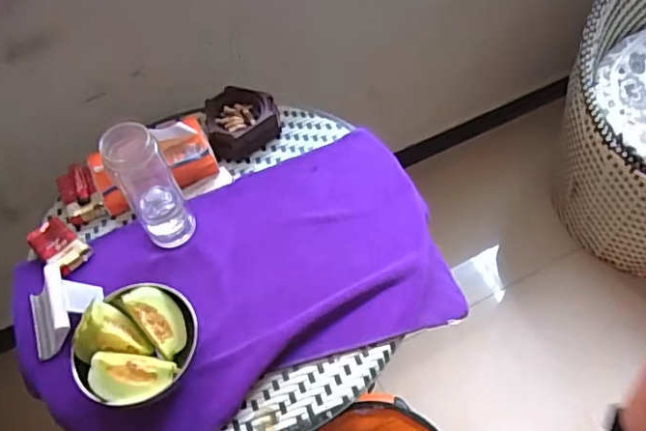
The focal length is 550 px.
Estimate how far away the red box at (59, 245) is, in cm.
79.6
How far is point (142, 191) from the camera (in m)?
0.715
